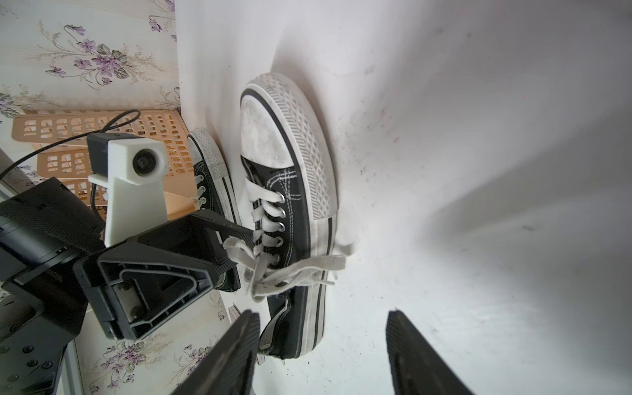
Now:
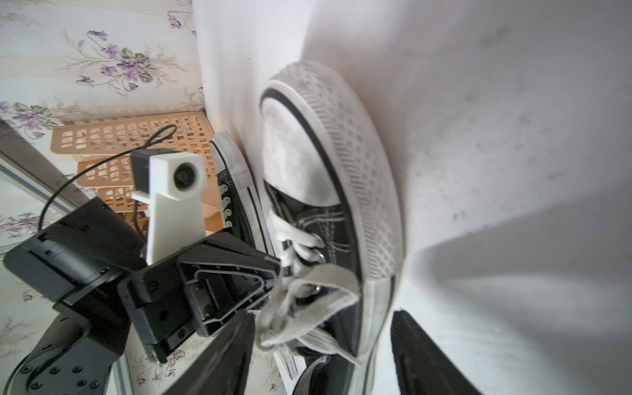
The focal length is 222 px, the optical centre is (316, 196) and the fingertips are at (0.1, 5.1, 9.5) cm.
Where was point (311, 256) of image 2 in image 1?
[275, 211]
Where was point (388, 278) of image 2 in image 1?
[326, 219]
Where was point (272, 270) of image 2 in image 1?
[247, 233]
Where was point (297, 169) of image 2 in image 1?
[266, 143]
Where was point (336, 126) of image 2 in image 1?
[291, 114]
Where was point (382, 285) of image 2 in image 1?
[322, 224]
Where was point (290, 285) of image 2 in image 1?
[260, 238]
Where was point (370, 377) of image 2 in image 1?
[321, 315]
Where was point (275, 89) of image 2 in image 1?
[252, 89]
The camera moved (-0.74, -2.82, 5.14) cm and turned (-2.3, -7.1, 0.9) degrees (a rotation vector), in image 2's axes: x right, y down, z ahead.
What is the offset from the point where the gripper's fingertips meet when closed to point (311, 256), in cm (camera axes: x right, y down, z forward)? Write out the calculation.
In image 1: (275, 211)
Lens distortion: small
With the camera's turn undone = (275, 211) rotated by (2.3, 7.1, -0.9) degrees = (303, 202)
Disparity in y = 202 - 256 = -54 px
Pixels from centre = 202 - 196 = 6 px
Depth = (focal length * move down - pixels from centre * move ahead) / disparity = (222 * (-2.82) - 6 * 5.14) / (-54) = (-626.04 - 30.84) / (-54) = -656.88 / (-54) = 12.2 cm
Right of the camera ≈ -0.3 cm
Down from the camera ≈ 3.1 cm
Offset = (right, down, depth) - fingertips = (-0.3, 3.1, 12.2) - (0.1, 5.1, 9.5) = (-0.4, -2.0, 2.7) cm
Between the fingers? no
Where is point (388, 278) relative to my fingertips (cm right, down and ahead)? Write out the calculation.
In image 1: (326, 219)
Lens distortion: small
With the camera's turn undone = (326, 219) rotated by (2.3, 7.1, -0.9) degrees = (354, 210)
Disparity in y = 210 - 278 = -68 px
Pixels from centre = 210 - 196 = 14 px
Depth = (focal length * move down - pixels from centre * move ahead) / disparity = (222 * (-2.82) - 14 * 5.14) / (-68) = (-626.04 - 71.96) / (-68) = -698 / (-68) = 10.3 cm
Right of the camera ≈ 3.3 cm
Down from the camera ≈ 3.5 cm
Offset = (right, down, depth) - fingertips = (3.3, 3.5, 10.3) - (0.1, 5.1, 9.5) = (3.2, -1.6, 0.8) cm
Between the fingers? maybe
